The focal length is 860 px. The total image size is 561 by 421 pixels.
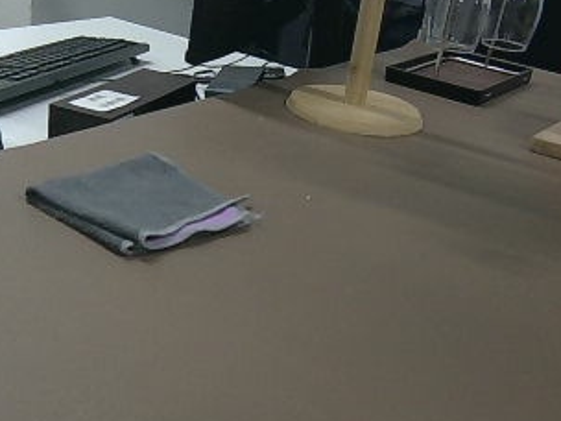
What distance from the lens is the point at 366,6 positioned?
90.5 centimetres

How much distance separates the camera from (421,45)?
4.352ft

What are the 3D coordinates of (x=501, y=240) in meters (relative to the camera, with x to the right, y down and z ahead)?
(0.171, 0.024, 0.671)

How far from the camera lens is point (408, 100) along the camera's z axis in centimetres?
103.9

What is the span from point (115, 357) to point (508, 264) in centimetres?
31.2

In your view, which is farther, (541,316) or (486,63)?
(486,63)

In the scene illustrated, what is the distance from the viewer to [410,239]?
651mm

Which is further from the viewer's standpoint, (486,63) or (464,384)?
(486,63)

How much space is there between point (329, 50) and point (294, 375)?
0.814 meters

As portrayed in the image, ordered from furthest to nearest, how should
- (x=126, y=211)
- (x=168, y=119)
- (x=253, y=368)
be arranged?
(x=168, y=119), (x=126, y=211), (x=253, y=368)

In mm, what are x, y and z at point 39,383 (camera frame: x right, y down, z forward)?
(-119, 85, 420)

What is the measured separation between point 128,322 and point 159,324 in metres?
0.018

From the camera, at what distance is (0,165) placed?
0.672 metres

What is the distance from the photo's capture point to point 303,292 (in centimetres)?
54.6

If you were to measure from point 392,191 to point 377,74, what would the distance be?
43.1cm

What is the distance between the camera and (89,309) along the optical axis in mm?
490

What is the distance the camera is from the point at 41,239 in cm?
56.6

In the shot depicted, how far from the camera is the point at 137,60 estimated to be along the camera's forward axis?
1442mm

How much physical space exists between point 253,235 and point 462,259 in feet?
0.501

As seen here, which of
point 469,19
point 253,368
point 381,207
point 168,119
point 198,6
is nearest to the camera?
point 253,368

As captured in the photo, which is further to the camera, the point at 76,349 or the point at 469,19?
the point at 469,19

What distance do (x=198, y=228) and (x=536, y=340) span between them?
0.234m

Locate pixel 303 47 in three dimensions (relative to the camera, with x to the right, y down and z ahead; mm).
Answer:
(33, -233, 1233)
